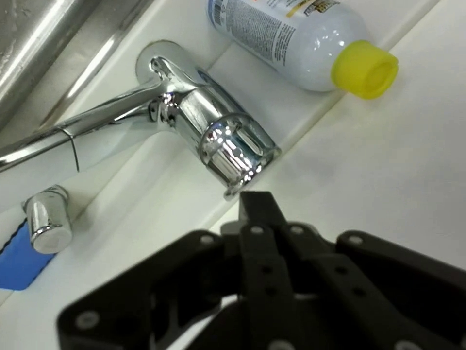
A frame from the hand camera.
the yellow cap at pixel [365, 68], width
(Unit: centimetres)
About 4.0 cm.

